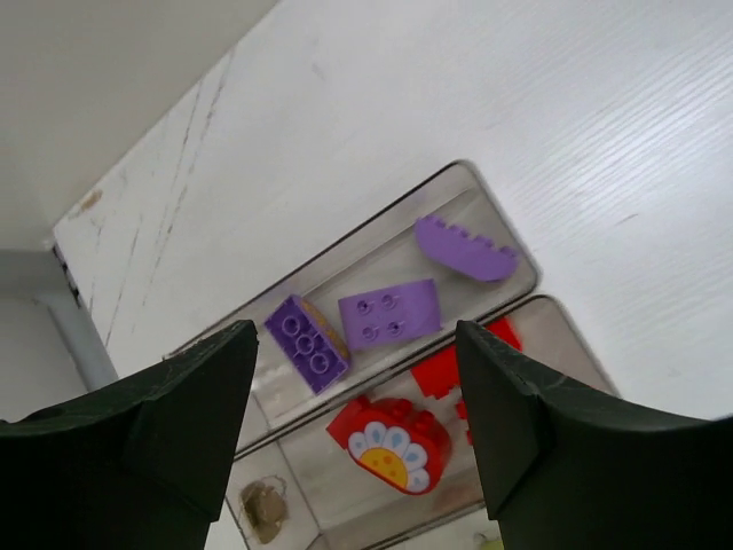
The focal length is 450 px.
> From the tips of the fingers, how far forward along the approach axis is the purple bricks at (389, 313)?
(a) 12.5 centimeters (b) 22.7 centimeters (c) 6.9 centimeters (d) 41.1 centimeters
c
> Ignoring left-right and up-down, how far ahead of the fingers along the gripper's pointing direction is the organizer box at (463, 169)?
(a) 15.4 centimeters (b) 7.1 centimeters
a
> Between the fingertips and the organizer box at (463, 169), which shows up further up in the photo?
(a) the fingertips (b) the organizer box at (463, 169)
b
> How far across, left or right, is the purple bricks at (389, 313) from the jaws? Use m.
right: 0.018 meters
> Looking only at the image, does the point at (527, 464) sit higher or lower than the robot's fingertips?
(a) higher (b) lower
b
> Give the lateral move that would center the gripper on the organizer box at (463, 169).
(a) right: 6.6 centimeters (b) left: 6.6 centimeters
a
